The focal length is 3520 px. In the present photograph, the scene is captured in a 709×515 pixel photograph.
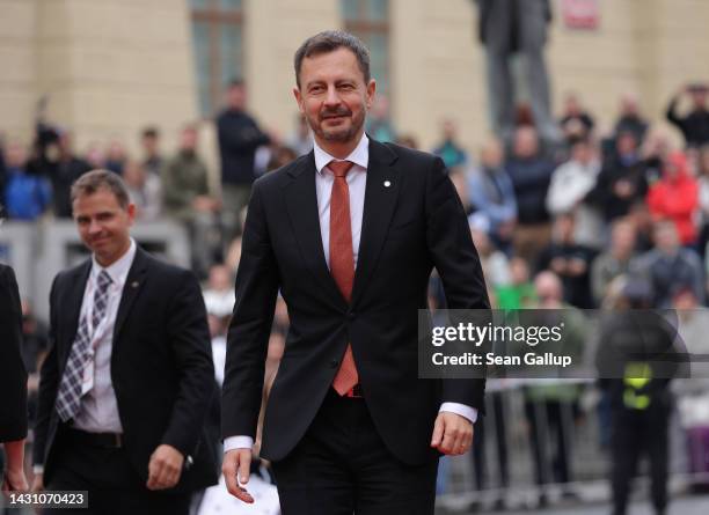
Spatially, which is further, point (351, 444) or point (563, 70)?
point (563, 70)

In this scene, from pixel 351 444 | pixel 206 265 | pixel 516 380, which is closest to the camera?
pixel 351 444

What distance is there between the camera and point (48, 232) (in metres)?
30.6

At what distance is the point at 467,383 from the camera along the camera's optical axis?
36.1 ft

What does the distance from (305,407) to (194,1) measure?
37.9 metres

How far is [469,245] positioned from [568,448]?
55.5 ft

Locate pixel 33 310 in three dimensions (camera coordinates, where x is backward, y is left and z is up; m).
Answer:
(-28.83, 2.63, -0.44)

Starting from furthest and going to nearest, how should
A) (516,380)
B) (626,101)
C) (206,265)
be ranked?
(626,101)
(206,265)
(516,380)

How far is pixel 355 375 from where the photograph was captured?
1118cm

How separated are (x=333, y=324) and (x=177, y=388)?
11.2 ft

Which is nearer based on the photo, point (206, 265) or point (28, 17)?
point (206, 265)

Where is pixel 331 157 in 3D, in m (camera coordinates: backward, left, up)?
(-11.43, 0.07, 0.32)

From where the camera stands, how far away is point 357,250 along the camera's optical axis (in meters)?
11.3

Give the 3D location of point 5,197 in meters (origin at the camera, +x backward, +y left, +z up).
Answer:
(-31.48, 3.12, 0.54)

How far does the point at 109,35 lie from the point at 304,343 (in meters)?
34.2

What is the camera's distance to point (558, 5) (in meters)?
53.8

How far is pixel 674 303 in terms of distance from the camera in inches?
1180

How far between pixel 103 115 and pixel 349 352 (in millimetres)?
33786

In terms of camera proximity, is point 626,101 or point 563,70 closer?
point 626,101

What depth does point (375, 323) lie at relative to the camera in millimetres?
11203

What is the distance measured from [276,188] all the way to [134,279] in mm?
3148

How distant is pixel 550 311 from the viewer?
45.9 feet

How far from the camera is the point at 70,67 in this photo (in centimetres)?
4462
